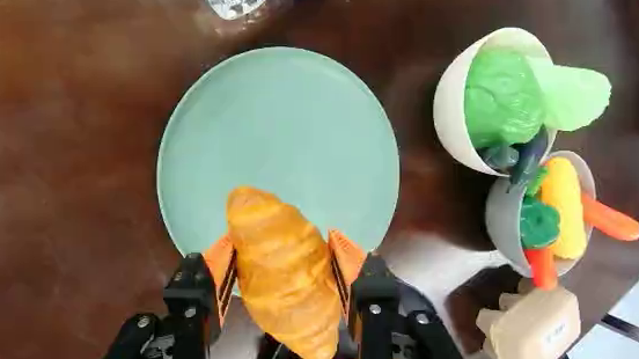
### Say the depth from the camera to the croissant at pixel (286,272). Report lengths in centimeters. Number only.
15.8

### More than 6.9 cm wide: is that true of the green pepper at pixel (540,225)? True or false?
false

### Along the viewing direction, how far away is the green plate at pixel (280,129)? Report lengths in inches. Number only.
10.9

